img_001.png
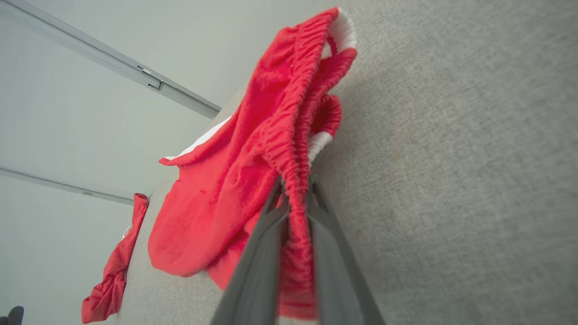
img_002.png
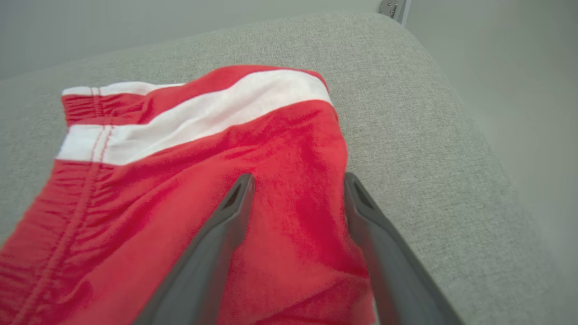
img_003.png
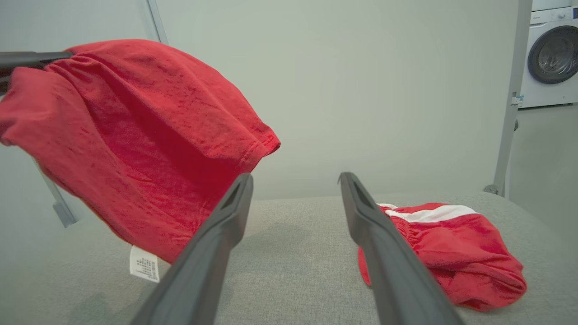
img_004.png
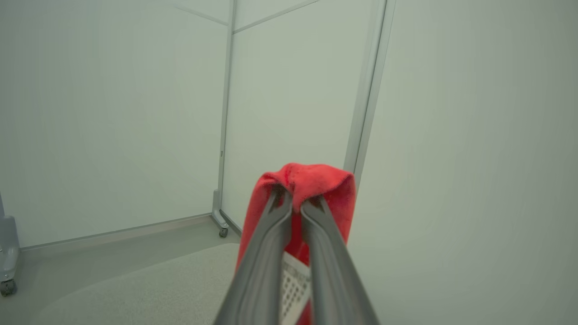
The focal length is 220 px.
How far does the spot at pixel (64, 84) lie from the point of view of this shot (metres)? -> 0.74
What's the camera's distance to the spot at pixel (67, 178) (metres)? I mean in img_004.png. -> 0.81
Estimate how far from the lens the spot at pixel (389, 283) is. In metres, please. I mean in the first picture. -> 0.10
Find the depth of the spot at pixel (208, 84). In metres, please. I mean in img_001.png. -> 0.66
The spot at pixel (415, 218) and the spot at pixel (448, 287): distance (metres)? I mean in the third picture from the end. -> 0.04
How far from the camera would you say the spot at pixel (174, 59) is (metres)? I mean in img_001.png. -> 0.59
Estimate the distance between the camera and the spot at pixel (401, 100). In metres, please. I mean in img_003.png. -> 0.59
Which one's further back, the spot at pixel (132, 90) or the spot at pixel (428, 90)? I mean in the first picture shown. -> spot at pixel (132, 90)
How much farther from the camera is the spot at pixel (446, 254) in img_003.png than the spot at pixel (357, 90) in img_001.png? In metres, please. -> 0.07
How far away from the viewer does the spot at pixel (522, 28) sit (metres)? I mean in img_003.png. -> 0.46
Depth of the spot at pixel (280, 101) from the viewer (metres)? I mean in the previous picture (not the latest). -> 0.67
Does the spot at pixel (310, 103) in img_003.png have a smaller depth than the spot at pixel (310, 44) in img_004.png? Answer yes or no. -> Yes
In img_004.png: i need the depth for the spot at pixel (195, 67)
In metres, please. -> 1.04
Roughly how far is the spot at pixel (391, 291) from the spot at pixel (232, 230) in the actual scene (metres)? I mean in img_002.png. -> 0.05
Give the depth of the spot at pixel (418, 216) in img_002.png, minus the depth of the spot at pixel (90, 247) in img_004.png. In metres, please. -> -0.77
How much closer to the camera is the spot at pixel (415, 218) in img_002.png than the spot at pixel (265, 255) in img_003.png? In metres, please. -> 0.20
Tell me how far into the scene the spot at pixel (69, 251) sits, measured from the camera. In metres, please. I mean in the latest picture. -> 0.84
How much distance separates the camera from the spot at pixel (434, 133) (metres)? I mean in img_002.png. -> 0.15
